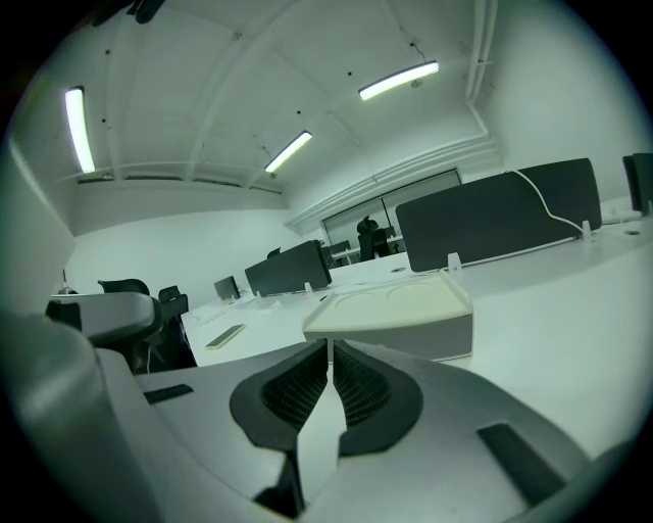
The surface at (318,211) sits 382.2 cm from the camera.
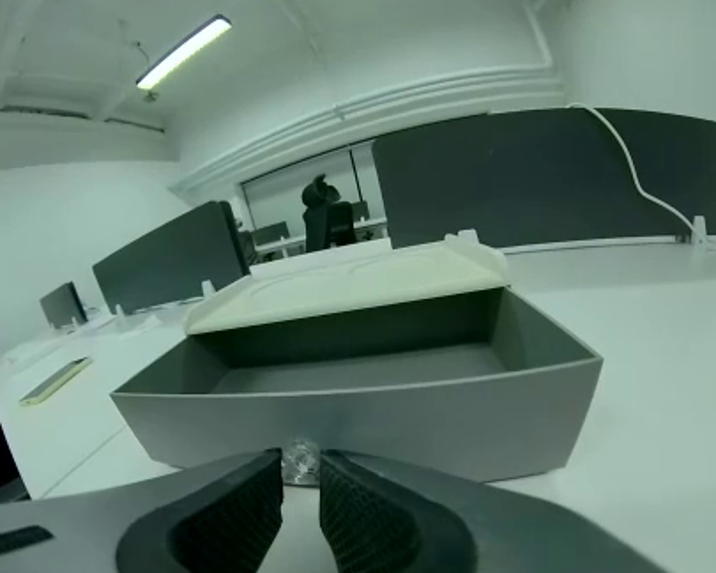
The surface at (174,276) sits 68.8 cm from the camera.
